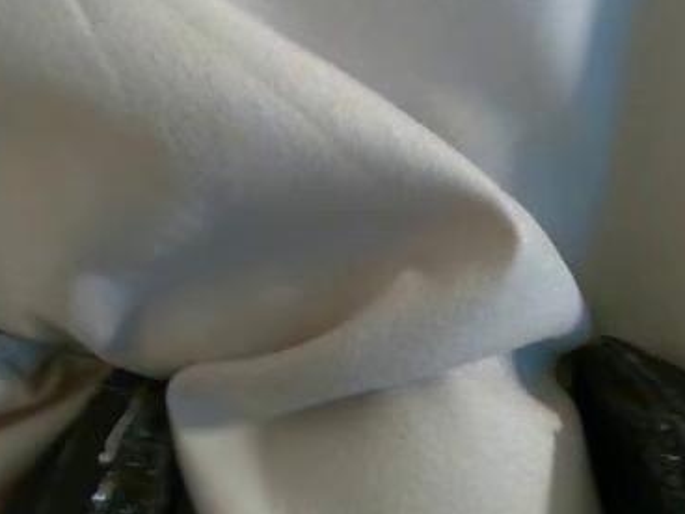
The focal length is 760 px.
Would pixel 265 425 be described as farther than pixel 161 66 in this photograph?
Yes

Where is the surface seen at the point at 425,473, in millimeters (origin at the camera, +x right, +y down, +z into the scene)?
(8, 22, 78)

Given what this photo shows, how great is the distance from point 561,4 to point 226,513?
62 mm

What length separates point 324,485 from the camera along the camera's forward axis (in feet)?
0.26

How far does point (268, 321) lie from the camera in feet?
0.27

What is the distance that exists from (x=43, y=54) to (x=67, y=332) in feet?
0.12

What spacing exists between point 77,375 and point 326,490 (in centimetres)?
3.6

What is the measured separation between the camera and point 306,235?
0.08 metres

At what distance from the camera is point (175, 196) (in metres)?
0.08

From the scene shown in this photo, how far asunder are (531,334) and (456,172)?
0.067 ft

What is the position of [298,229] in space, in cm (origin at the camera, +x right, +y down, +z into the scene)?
(-0.5, -0.3, 7.9)

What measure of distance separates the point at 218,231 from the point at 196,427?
2.1 centimetres

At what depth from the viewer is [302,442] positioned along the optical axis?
83mm

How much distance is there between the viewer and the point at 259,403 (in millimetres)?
82

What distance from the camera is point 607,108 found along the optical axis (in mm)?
84

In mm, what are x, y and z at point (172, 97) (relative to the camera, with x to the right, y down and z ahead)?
(-15, -14, 66)

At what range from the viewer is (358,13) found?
0.235ft

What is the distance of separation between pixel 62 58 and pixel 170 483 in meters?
0.04

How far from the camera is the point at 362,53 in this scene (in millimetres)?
73
